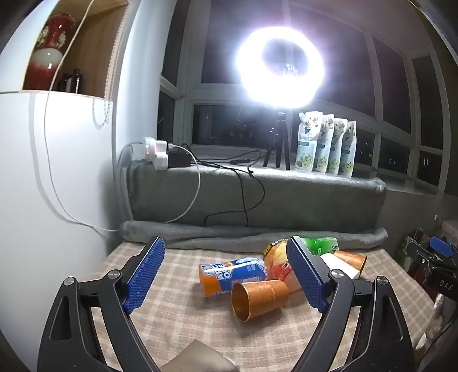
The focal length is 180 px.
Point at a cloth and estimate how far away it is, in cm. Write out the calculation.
Location: (183, 237)
Opposite edges: (253, 227), (253, 252)
Span in the image = 252 − 227 = 25 px
Real span ≈ 6.5 cm
Depth = focal length × real span / span in the image = 180 × 6.5 / 25 = 46.8 cm
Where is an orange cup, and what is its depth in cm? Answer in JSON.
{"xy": [255, 298], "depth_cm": 22.3}
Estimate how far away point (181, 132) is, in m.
1.089
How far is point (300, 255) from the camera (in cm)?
8.4
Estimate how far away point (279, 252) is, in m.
0.324
